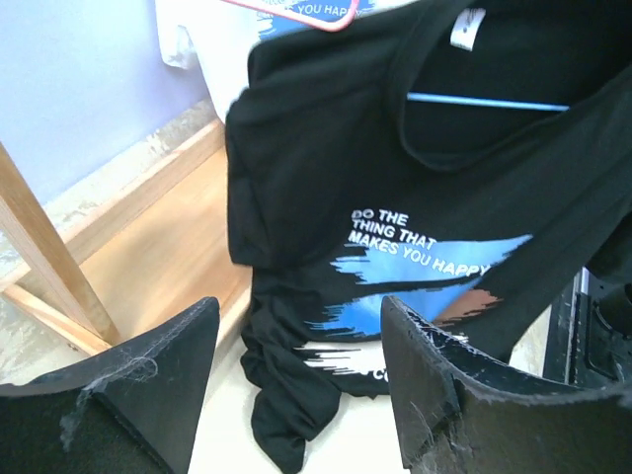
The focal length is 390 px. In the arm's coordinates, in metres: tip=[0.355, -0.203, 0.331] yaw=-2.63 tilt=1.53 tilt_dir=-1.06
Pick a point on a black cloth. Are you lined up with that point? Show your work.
Black cloth: pixel (464, 211)
Where the gripper would land if lowered vertically: (265, 461)
Offset right in the image ~ 0.158 m
Offset up in the image ~ 0.169 m
Image right, in the arm's axes = (cos(yaw), sin(yaw)) = (cos(-2.63), sin(-2.63)) = (-0.872, -0.490)
Image up, in the arm's axes = (-sin(yaw), cos(yaw)) = (0.490, -0.872)
Move = offset right * image right + offset up * image up = 0.158 * (-0.872, -0.490) + 0.169 * (0.490, -0.872) = (-0.055, -0.225) m
New position = tip + move = (0.355, -0.203) + (-0.055, -0.225) = (0.300, -0.428) m
Length of the move = sqrt((-0.055)**2 + (-0.225)**2) = 0.232 m
Lined up (within 0.02 m)? 0.232 >= 0.02, so no
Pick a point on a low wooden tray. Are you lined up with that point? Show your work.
Low wooden tray: pixel (150, 252)
Where the gripper would land if lowered vertically: (265, 461)
Offset right in the image ~ -0.172 m
Offset up in the image ~ 0.239 m
Image right, in the arm's axes = (cos(yaw), sin(yaw)) = (cos(-2.63), sin(-2.63)) = (-0.872, -0.490)
Image up, in the arm's axes = (-sin(yaw), cos(yaw)) = (0.490, -0.872)
Move = offset right * image right + offset up * image up = -0.172 * (-0.872, -0.490) + 0.239 * (0.490, -0.872) = (0.267, -0.124) m
New position = tip + move = (0.355, -0.203) + (0.267, -0.124) = (0.622, -0.327) m
Length of the move = sqrt(0.267**2 + (-0.124)**2) = 0.294 m
Lined up (within 0.02 m)? 0.294 >= 0.02, so no
